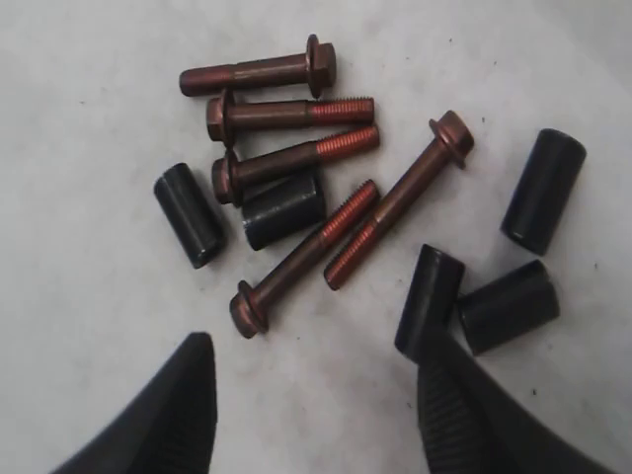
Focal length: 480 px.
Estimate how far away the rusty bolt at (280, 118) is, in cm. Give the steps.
Physical size ≈ 6.8 cm
Endpoints: (206, 118), (373, 118)
Size in the image = 373 - 206 = 167 px
Depth = focal length · physical size / size in the image = 480 · 6.8 / 167 = 19.5 cm
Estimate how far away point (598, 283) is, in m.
0.178
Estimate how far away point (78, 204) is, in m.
0.212
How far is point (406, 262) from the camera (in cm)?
19.1
